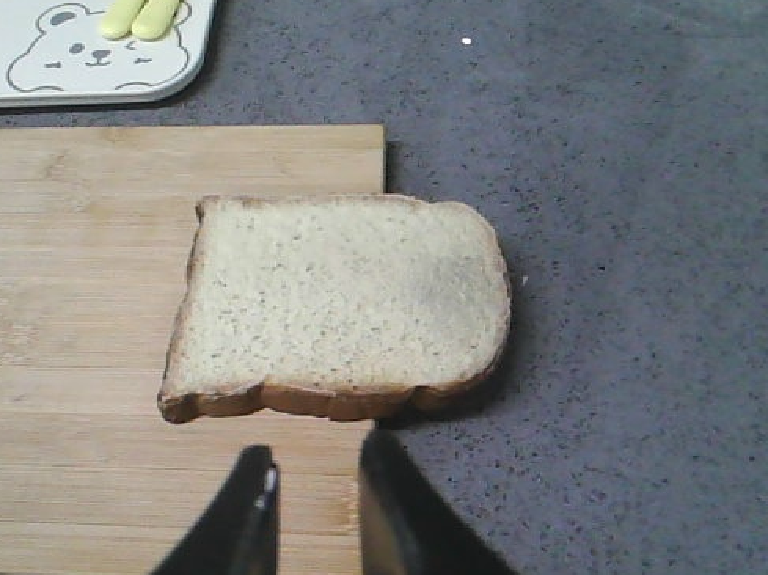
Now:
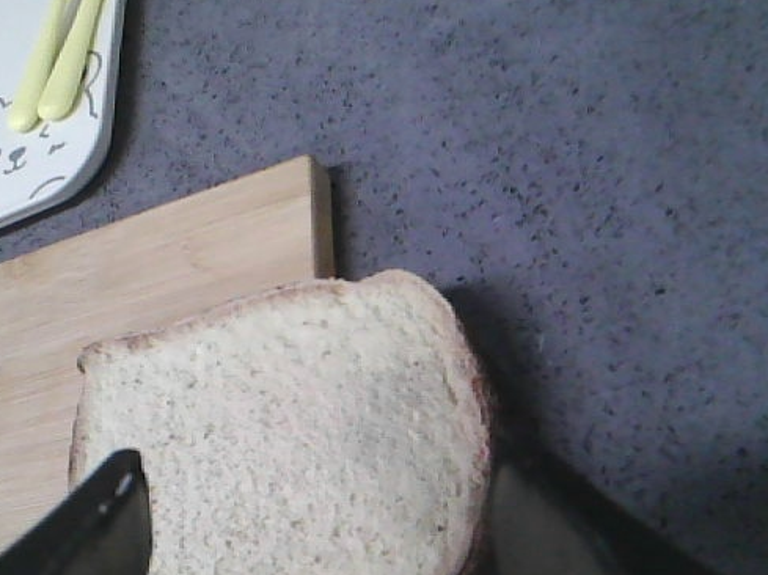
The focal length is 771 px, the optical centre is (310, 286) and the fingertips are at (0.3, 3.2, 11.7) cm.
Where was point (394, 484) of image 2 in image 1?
[446, 319]
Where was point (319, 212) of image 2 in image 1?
[384, 164]
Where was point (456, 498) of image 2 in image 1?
[486, 332]
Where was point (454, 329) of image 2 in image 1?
[495, 244]
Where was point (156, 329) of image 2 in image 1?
[269, 197]
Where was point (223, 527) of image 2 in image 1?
[319, 323]
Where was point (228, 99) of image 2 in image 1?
[304, 73]
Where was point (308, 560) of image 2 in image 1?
[383, 349]
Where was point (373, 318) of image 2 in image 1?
[439, 226]
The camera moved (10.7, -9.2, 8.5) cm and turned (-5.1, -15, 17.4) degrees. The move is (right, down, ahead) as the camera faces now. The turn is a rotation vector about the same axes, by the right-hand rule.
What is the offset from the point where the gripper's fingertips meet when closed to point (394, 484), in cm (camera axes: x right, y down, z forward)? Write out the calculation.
Match in image 1: (446, 319)
Lens distortion: small
Without the rotation = (446, 319) rotated by (5.1, 15, -17.4) degrees = (660, 172)
Disparity in y = 172 − 484 = -312 px
Pixels from centre = 172 − 286 = -114 px
Depth = (focal length × move down − pixels from centre × move ahead) / disparity = (771 × (-9.2) − (-114) × 8.5) / (-312) = (-7093.2 − (-969)) / (-312) = -6124.2 / (-312) = 19.6 cm
Right of the camera = (x − centre x) × depth / focal length = (394 − 310) × 19.6 / 771 = 2.1 cm
Down from the camera = (y − centre y) × depth / focal length = (484 − 286) × 19.6 / 771 = 5.0 cm
From the fingertips = (right, down, depth) − fingertips = (2.1, 5.0, 19.6) − (0.3, 3.2, 11.7) = (1.8, 1.8, 7.9) cm
Between the fingers? no
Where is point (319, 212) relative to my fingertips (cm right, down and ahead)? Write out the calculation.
Match in image 1: (384, 164)
Lens distortion: small
Without the rotation = (384, 164) rotated by (5.1, 15, -17.4) degrees = (543, 34)
Disparity in x = 543 − 319 = 224 px
Pixels from centre = 543 − 310 = 233 px
Depth = (focal length × move right − pixels from centre × move ahead) / disparity = (771 × 10.7 − 233 × 8.5) / 224 = (8249.7 − 1980.5) / 224 = 6269.2 / 224 = 28.0 cm
Right of the camera = (x − centre x) × depth / focal length = (319 − 310) × 28.0 / 771 = 0.3 cm
Down from the camera = (y − centre y) × depth / focal length = (212 − 286) × 28.0 / 771 = -2.7 cm
From the fingertips = (right, down, depth) − fingertips = (0.3, -2.7, 28.0) − (0.3, 3.2, 11.7) = (0.0, -5.9, 16.3) cm
Between the fingers? no
